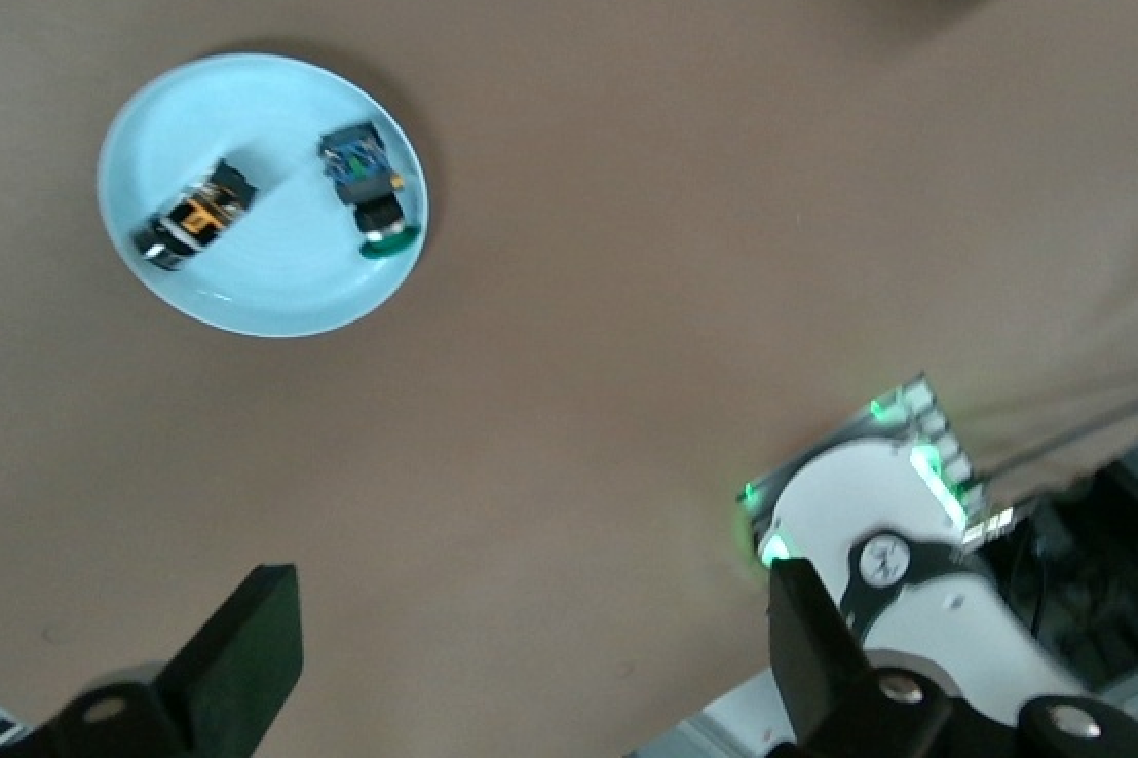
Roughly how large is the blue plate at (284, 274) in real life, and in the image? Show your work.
Real span ≈ 18.9 cm
Edges: (99, 195), (426, 195)
Span in the image = 426 − 99 = 327 px
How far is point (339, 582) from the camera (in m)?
0.664
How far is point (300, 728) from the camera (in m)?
0.741
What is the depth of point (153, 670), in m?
0.666
